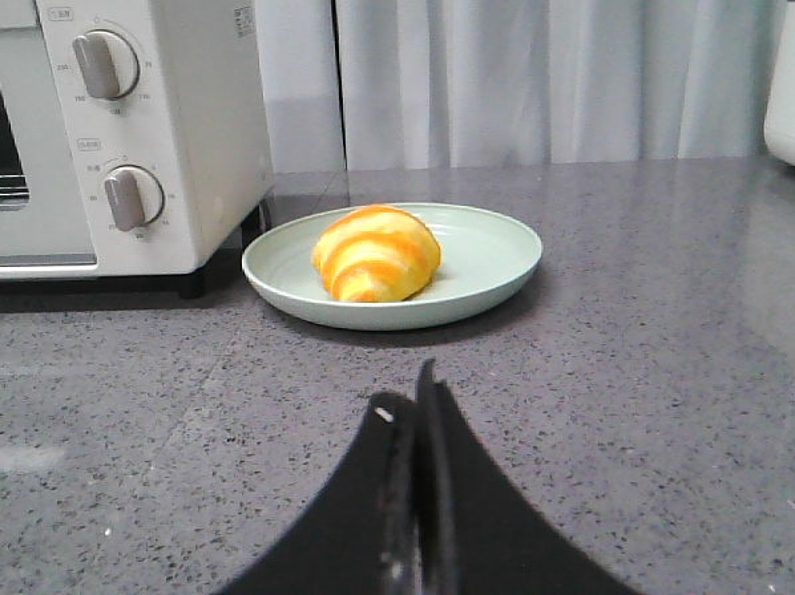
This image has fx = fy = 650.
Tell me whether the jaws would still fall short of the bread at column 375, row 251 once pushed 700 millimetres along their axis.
no

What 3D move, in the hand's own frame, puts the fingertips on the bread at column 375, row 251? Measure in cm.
It's 2.0 centimetres left, 6.2 centimetres down and 27.3 centimetres forward in the gripper's frame.

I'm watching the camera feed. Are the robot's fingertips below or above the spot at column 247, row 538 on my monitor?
In the image, the robot's fingertips are above the spot at column 247, row 538.

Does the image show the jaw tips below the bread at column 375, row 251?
Yes.

